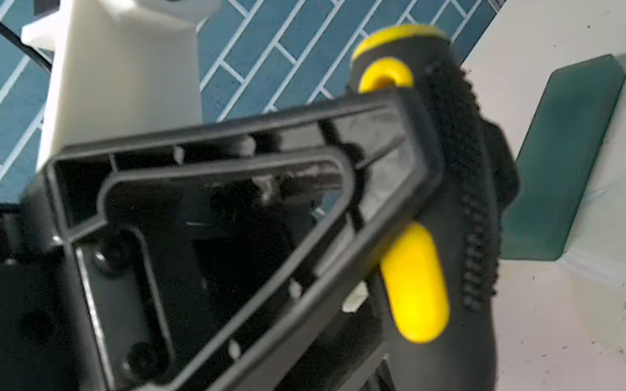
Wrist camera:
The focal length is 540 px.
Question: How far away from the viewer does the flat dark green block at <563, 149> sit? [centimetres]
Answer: 48.7cm

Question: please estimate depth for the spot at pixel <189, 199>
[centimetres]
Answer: 11.7cm

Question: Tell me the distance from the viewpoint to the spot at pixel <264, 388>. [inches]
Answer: 3.9in

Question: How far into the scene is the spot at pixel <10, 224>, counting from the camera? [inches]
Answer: 4.6in

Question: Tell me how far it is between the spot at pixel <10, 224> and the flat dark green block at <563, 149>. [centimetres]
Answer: 47.2cm

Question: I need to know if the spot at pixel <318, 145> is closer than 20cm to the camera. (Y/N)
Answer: Y

